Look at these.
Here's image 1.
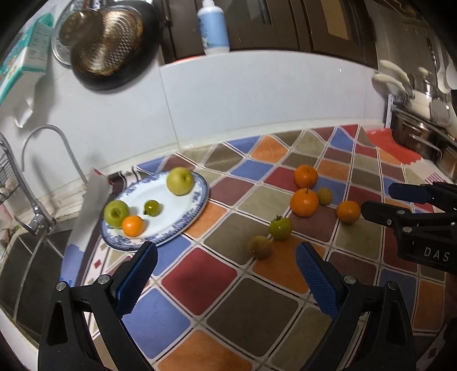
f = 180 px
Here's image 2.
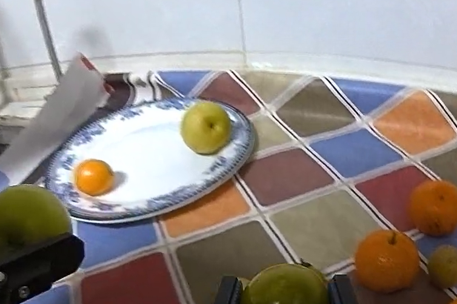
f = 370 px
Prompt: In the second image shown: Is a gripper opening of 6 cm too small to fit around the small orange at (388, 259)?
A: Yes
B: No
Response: B: No

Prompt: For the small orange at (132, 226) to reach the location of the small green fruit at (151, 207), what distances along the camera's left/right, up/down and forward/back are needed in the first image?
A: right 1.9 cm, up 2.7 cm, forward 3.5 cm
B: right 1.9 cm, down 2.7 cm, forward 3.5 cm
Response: A: right 1.9 cm, up 2.7 cm, forward 3.5 cm

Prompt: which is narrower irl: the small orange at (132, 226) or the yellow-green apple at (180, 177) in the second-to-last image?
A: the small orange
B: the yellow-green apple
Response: A: the small orange

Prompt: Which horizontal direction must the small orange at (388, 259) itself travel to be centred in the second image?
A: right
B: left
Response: B: left

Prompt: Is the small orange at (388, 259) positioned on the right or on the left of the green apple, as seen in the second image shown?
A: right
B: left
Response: A: right

